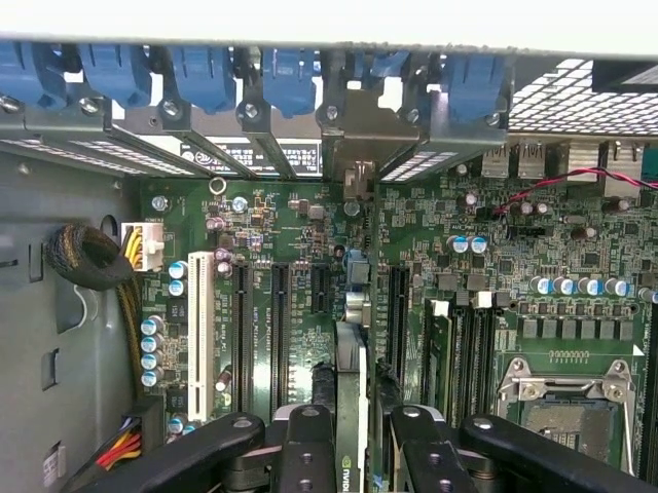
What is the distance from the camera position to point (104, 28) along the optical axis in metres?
0.061

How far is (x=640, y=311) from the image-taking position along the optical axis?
217 mm

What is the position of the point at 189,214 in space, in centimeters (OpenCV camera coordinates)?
(-7.2, -1.9, 21.0)

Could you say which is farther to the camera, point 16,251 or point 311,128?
point 16,251

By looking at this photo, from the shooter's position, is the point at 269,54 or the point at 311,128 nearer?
the point at 269,54

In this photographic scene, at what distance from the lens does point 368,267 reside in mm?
158

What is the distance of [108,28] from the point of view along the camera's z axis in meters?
0.061

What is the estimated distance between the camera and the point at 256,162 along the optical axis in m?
0.165

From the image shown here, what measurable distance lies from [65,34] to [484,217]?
0.194 m

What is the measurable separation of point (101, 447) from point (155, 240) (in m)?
0.097

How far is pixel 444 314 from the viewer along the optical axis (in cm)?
19.7

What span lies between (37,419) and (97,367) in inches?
1.50

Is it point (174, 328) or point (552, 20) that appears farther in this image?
point (174, 328)

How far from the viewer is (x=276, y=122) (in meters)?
0.103

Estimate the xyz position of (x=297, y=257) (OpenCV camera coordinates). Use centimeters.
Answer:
(-1.6, 0.3, 21.3)

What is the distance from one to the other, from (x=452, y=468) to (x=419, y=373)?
5.55 inches

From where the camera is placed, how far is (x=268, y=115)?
0.332 feet
